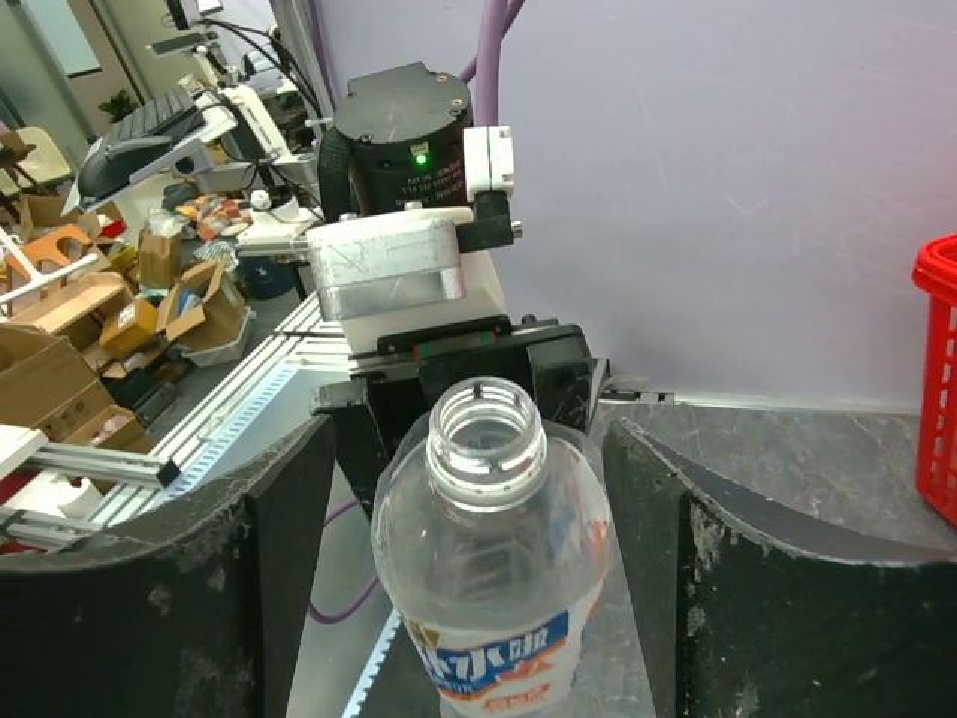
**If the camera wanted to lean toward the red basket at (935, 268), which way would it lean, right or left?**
Right.

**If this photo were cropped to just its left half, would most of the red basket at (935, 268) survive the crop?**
No.

